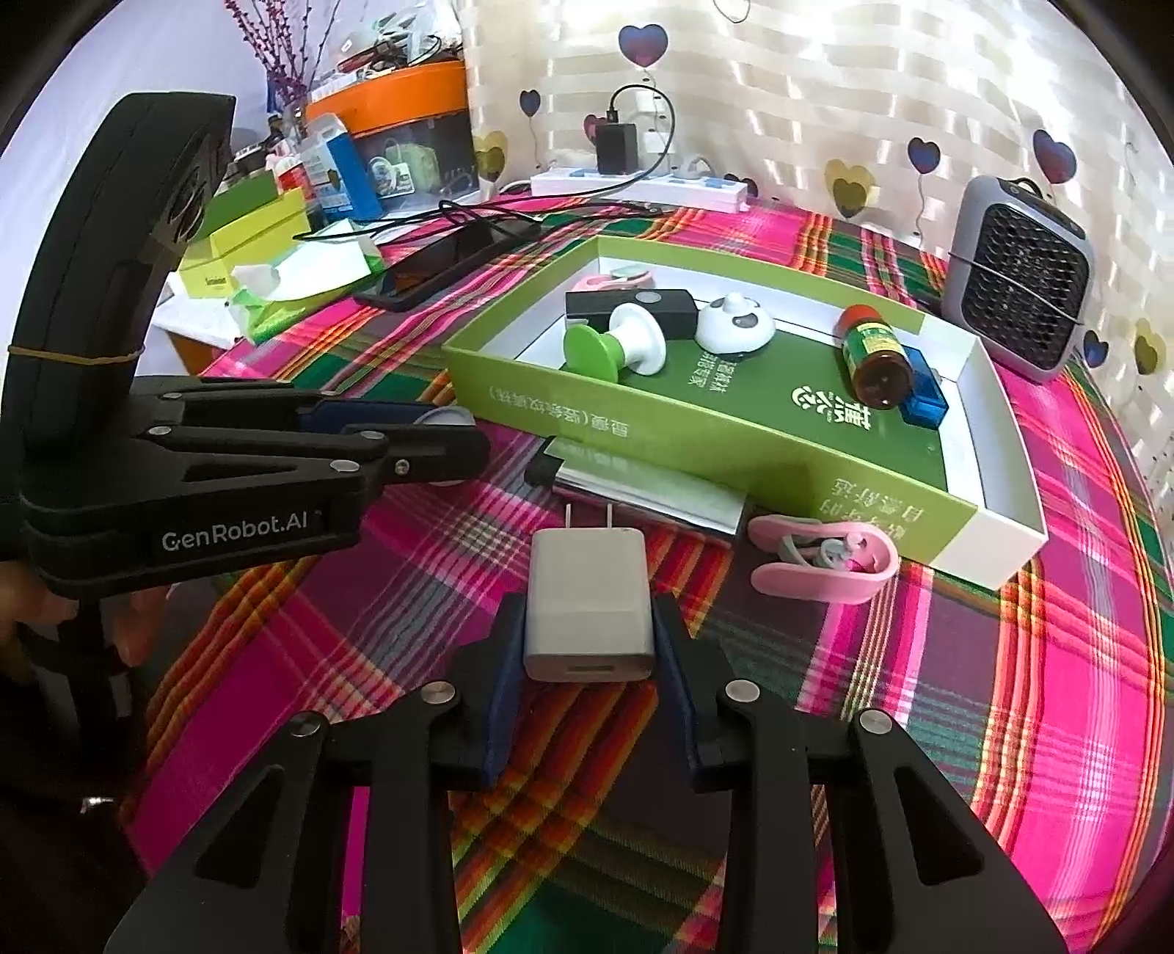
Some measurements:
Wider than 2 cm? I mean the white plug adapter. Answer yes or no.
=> Yes.
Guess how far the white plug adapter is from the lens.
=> Roughly 11.0 cm.
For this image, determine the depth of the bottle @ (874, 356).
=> Roughly 16.2 cm.
